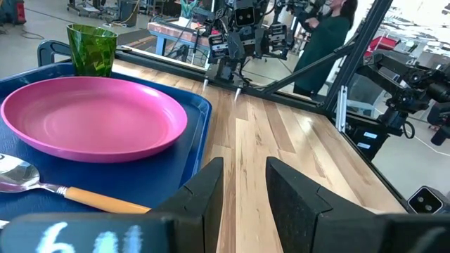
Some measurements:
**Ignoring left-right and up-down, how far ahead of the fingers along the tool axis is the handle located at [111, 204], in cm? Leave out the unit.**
10.4

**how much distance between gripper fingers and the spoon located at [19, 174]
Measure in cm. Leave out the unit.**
25.7

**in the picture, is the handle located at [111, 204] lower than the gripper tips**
yes

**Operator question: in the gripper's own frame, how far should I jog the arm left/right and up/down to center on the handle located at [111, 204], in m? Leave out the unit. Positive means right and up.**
-0.135, -0.105

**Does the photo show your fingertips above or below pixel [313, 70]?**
below

